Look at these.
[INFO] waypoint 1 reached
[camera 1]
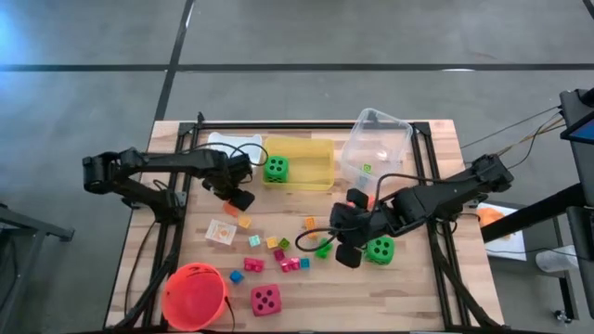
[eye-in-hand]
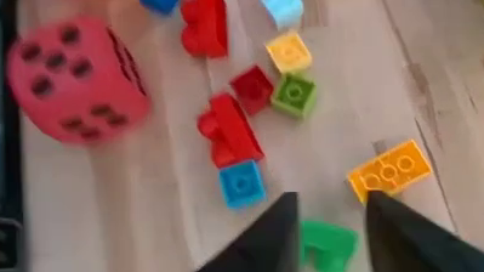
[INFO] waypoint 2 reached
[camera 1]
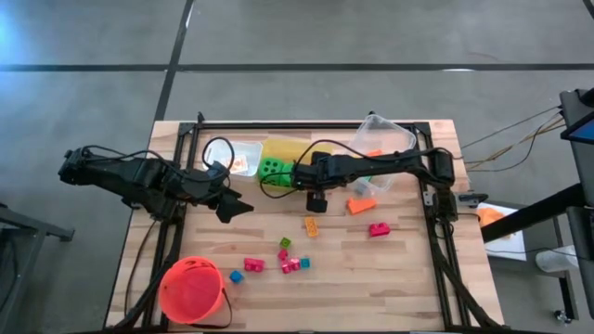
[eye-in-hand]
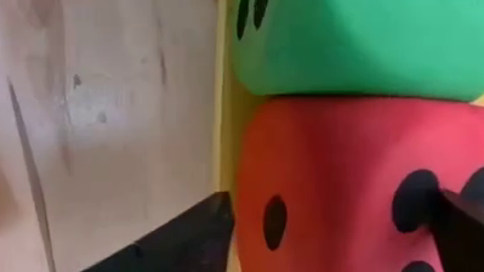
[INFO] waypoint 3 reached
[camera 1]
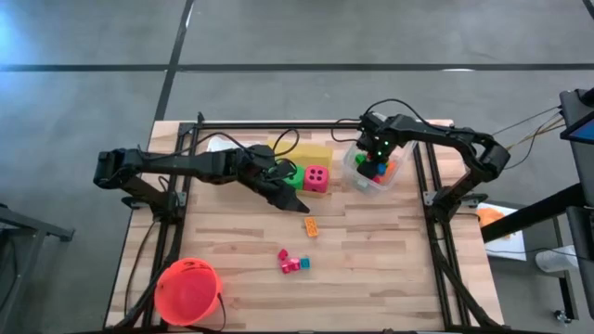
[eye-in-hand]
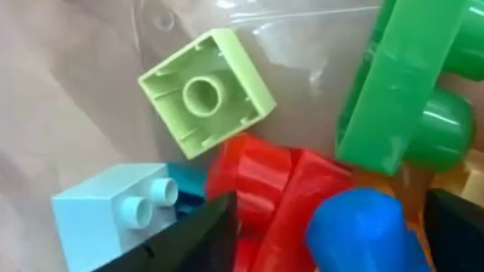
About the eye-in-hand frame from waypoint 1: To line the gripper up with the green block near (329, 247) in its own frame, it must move 4.8 inches down.
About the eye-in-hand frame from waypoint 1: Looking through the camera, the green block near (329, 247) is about 11.8 inches away.
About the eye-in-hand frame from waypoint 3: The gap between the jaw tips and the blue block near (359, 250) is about 0.5 inches.
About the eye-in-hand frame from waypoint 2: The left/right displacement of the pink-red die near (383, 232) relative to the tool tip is 0.4 inches right.
